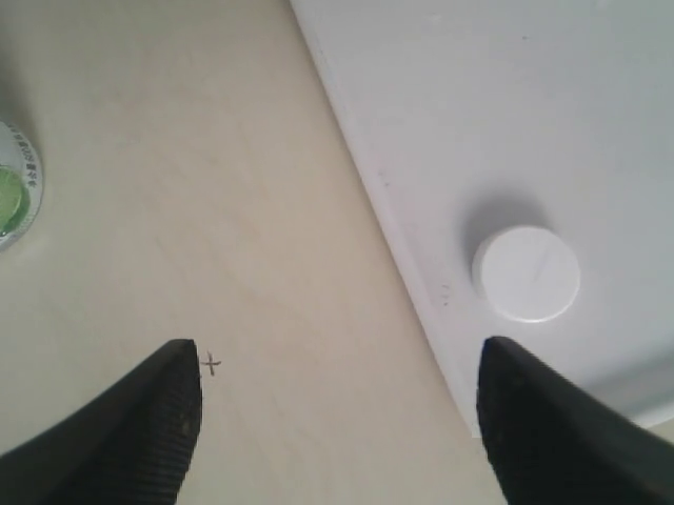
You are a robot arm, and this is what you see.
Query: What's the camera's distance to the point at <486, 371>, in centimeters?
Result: 11.4 cm.
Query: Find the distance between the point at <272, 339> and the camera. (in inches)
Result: 8.6 in.
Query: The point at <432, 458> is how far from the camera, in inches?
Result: 8.2 in.
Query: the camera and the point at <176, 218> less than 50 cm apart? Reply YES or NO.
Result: YES.
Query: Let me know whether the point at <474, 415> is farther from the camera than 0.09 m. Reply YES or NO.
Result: YES.
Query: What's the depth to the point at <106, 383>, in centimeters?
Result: 22.3 cm.
